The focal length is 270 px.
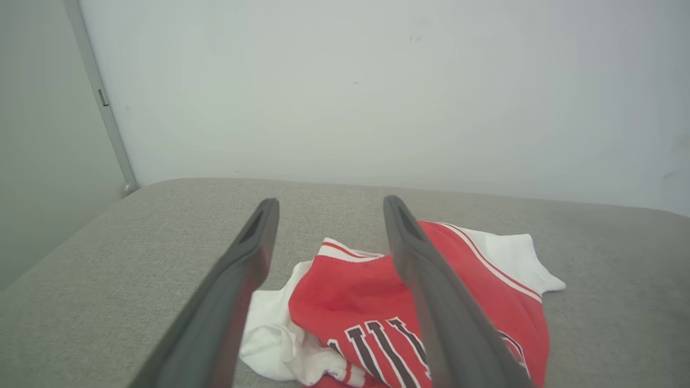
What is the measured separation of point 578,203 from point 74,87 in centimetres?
98.8

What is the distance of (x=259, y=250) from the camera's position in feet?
0.264

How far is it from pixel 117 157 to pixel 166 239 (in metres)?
0.456

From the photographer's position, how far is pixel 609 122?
22.97 inches

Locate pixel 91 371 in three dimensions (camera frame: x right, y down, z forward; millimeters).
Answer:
(-193, 142, 189)

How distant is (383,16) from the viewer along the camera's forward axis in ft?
1.639

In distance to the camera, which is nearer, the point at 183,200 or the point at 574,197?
the point at 183,200

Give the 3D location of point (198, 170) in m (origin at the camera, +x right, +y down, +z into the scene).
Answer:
(-0.363, -0.039, 0.659)

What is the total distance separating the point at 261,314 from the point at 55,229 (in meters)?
0.530

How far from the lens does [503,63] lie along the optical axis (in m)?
0.533

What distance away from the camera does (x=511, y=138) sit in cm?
60.4

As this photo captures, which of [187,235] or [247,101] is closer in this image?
[187,235]

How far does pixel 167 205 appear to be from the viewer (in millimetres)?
396

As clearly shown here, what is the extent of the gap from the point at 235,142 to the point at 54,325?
464 mm

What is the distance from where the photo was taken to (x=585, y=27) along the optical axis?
1.638ft

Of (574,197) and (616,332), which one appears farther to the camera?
(574,197)

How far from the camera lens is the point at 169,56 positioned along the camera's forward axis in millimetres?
535
